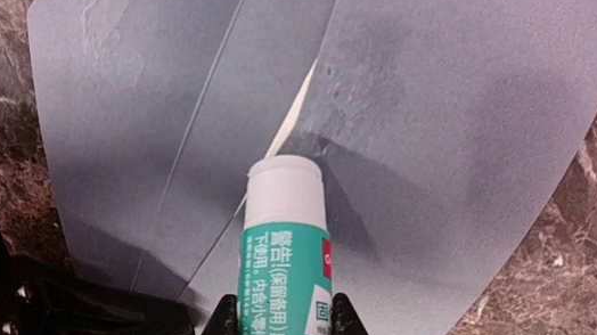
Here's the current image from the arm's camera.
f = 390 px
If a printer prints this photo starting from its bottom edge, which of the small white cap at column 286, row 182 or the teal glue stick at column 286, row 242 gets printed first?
the teal glue stick

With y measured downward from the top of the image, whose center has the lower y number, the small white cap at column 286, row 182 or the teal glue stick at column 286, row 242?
the small white cap

